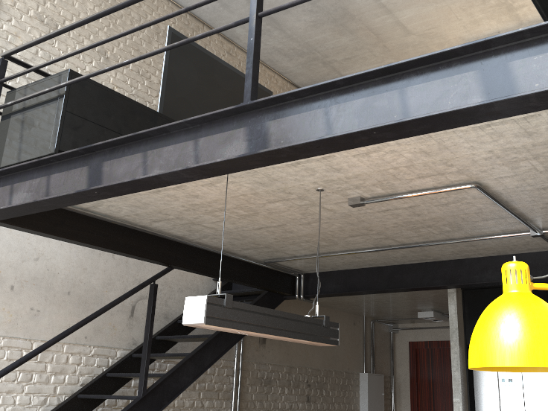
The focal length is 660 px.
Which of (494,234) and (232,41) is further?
(232,41)

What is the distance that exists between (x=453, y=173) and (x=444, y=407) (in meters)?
6.88

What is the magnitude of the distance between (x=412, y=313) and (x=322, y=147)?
6.80 metres

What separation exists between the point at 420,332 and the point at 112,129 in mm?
7055

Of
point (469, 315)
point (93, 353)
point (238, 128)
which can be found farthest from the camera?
point (469, 315)

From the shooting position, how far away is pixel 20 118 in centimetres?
394

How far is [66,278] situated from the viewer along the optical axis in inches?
217

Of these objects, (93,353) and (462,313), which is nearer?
(93,353)

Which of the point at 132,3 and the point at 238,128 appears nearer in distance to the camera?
the point at 238,128

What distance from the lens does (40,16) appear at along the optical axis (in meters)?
5.58

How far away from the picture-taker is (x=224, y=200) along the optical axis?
13.4 ft

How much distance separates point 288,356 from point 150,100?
3.37 metres

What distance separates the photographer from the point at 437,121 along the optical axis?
2.24 m

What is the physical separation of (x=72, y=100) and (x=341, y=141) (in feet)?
6.37

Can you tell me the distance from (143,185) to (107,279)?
2949 mm

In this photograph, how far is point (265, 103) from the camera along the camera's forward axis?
8.90ft

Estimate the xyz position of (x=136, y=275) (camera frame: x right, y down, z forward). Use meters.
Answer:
(-1.24, 0.63, 6.11)

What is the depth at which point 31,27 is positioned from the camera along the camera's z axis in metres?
5.50

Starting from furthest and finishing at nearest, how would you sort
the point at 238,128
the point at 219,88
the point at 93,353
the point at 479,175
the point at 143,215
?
1. the point at 93,353
2. the point at 219,88
3. the point at 143,215
4. the point at 479,175
5. the point at 238,128

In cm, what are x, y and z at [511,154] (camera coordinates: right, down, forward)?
(114, -24, 311)

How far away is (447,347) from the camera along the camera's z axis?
376 inches

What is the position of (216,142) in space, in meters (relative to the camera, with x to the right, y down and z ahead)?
(-0.25, -0.27, 2.87)

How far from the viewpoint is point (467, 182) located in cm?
354
